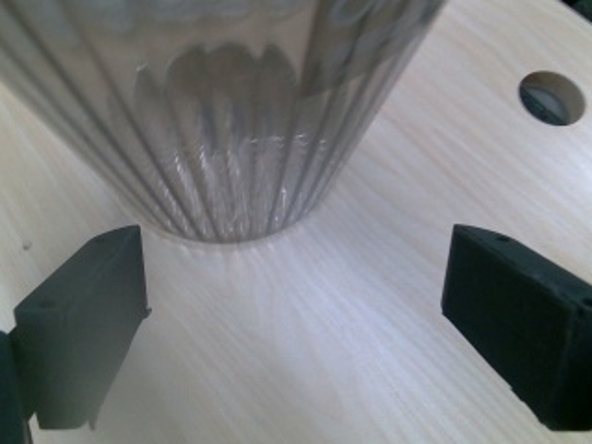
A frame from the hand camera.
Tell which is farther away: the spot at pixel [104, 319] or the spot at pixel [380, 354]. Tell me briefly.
The spot at pixel [380, 354] is the farther one.

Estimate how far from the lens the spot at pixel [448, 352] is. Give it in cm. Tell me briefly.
I'd estimate 25.0 centimetres.

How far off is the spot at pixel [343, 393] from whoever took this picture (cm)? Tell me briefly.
I'd say 23.6 centimetres.

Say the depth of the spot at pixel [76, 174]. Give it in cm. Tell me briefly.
Depth: 26.4 centimetres.

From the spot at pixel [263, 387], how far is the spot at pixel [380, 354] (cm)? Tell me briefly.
Around 7.2 centimetres.

